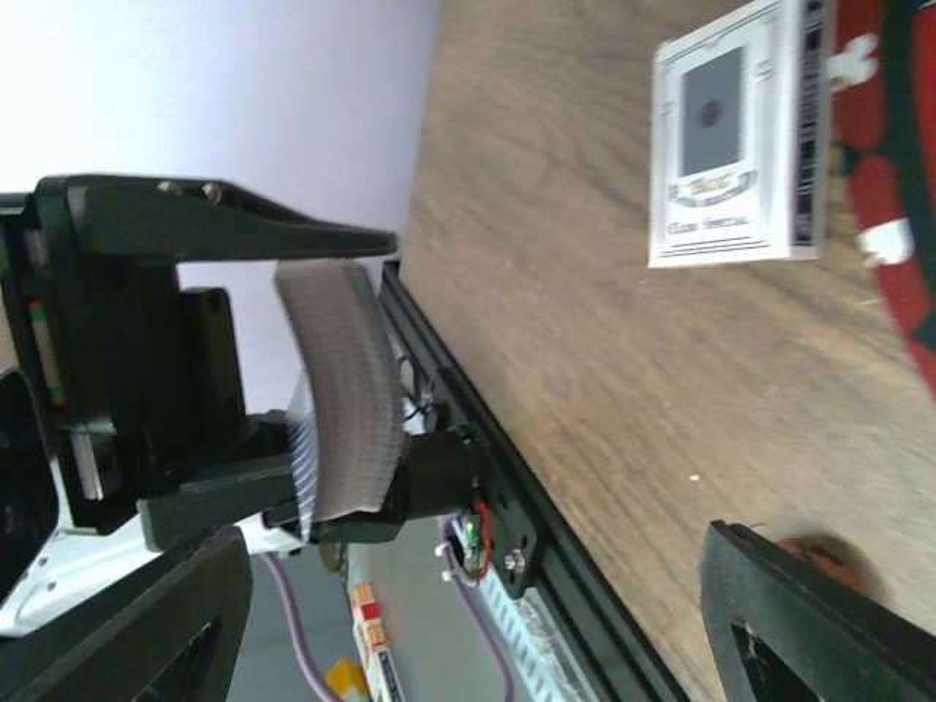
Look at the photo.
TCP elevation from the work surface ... 154 mm
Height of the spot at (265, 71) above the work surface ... 136 mm
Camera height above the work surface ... 194 mm
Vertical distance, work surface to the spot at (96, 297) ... 220 mm
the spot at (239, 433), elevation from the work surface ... 184 mm
